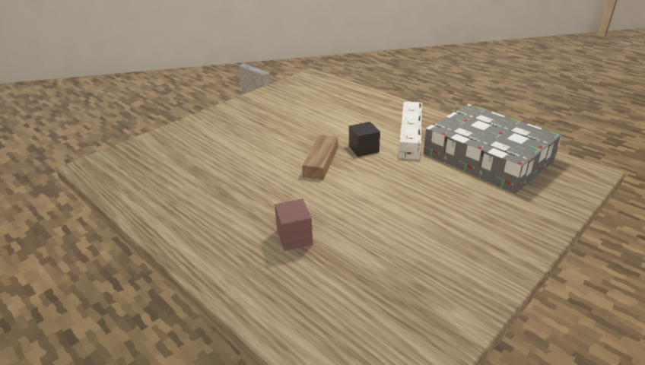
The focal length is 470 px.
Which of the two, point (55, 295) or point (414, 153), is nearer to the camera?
point (414, 153)

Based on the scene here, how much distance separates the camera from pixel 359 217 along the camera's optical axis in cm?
80.1

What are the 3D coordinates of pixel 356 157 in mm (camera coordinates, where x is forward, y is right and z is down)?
(965, 69, -52)

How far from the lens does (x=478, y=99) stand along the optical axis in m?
2.637

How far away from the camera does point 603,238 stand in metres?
1.666

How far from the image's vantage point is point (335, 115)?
3.681ft

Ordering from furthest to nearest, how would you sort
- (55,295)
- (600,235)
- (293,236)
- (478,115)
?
1. (600,235)
2. (55,295)
3. (478,115)
4. (293,236)

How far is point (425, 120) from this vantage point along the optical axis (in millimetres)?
1090

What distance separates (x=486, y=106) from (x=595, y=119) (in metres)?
0.537

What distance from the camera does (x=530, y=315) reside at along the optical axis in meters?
1.396

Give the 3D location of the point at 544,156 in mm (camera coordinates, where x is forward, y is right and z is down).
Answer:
(876, 414, -49)

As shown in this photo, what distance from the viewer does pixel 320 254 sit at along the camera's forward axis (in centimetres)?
72.9

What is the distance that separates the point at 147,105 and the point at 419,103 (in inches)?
80.85

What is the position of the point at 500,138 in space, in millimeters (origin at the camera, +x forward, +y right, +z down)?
(891, 336, -83)

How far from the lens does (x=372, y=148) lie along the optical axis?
3.168ft

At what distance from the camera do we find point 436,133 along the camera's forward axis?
0.920 m

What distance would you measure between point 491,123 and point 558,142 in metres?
0.128

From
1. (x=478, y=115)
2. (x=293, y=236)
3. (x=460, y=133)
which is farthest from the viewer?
(x=478, y=115)

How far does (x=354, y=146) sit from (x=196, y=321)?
798 millimetres

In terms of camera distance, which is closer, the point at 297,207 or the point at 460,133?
the point at 297,207

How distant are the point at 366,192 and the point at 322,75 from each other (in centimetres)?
57.6

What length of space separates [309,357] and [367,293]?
12.8 centimetres
